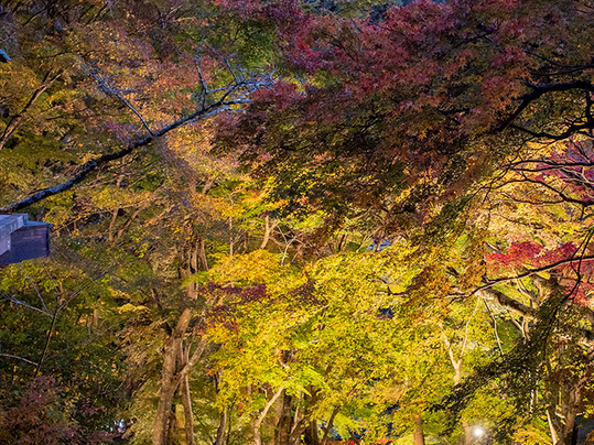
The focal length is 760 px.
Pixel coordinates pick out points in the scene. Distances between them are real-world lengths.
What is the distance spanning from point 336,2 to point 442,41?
497 inches

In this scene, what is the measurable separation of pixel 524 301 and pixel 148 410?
35.7ft

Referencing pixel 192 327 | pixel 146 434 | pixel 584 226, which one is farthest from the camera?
pixel 146 434

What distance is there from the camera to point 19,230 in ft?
28.7

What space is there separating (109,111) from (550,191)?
24.3 ft

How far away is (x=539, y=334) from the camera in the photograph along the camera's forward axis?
26.5 ft

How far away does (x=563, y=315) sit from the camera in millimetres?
8520

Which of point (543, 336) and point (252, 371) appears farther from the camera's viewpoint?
point (252, 371)

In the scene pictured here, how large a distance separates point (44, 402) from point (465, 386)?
5141 mm

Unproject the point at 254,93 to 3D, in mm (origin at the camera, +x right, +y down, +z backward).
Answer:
(-512, -1599, -9652)

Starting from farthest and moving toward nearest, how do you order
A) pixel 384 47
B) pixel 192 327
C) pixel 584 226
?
pixel 192 327 → pixel 584 226 → pixel 384 47

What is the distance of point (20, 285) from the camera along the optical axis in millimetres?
14397

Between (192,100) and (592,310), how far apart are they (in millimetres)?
7718

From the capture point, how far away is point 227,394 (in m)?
16.6

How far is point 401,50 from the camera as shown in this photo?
7.14m

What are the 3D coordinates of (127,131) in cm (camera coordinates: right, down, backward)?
(-276, -148, -1298)

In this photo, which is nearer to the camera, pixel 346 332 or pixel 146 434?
pixel 346 332

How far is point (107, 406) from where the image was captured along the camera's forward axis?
42.8ft

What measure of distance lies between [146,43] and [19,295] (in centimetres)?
534

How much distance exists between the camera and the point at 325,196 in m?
7.87

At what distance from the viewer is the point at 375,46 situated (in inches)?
293

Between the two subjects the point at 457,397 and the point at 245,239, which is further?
the point at 245,239

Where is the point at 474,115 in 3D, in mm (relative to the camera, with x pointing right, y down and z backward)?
(1499, -902, -6333)
